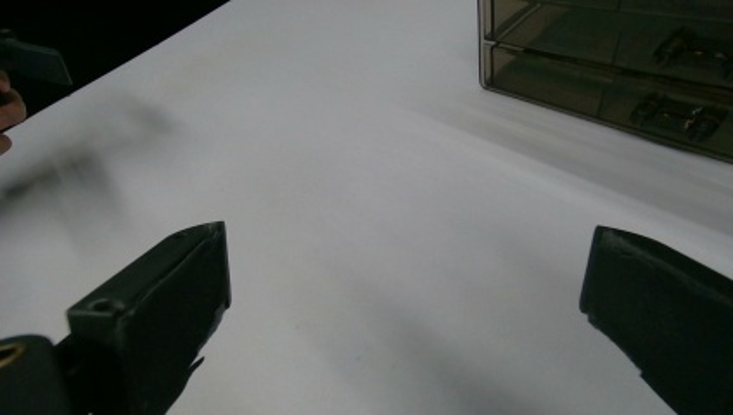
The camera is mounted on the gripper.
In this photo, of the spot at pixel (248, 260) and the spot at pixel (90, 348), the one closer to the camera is the spot at pixel (90, 348).
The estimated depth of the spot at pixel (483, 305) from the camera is 172 mm.
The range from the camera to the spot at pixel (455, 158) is 233 mm.
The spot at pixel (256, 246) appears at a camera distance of 234 mm.
